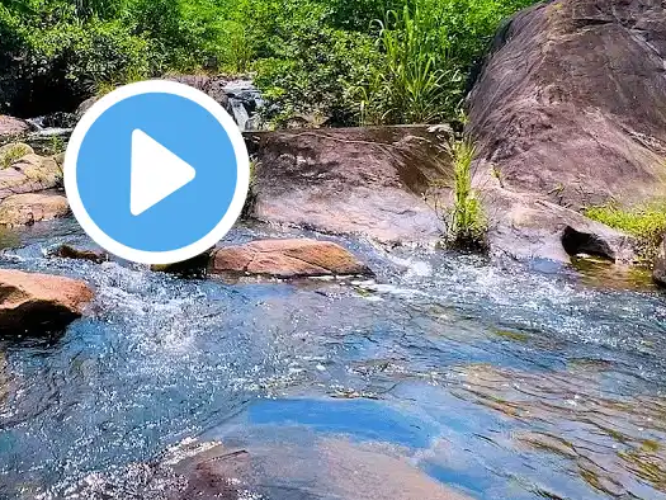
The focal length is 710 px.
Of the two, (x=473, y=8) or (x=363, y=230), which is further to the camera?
(x=473, y=8)

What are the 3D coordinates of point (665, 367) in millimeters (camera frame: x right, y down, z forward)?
(1889, 661, 4976)

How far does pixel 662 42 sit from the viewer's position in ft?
32.4

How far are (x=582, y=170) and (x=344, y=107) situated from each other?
3.28 metres

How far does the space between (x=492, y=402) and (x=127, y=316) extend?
2485mm

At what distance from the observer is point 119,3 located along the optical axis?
80.3 ft

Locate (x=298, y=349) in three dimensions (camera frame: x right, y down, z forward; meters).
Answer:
(-0.26, 0.63, 4.80)

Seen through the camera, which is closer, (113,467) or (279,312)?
(113,467)

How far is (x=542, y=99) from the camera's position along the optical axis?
29.9ft

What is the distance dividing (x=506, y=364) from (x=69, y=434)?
8.83ft

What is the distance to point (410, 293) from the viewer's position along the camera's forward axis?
6.07 m

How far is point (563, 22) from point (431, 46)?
2.20m

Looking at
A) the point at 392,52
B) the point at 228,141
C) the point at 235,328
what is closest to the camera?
the point at 228,141

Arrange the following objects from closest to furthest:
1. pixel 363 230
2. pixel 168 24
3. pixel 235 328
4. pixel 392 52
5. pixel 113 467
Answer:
pixel 113 467, pixel 235 328, pixel 363 230, pixel 392 52, pixel 168 24

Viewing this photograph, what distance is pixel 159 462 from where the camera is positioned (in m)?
3.32

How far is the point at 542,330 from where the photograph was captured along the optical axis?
545cm

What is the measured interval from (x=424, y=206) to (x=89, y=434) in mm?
5290

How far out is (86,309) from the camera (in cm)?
504

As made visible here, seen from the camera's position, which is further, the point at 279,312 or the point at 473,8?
the point at 473,8

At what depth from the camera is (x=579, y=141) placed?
29.0ft

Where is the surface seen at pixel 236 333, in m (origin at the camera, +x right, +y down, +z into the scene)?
(-0.69, 0.57, 4.99)

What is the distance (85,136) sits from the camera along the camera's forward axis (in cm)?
407

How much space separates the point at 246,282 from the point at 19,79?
16923mm
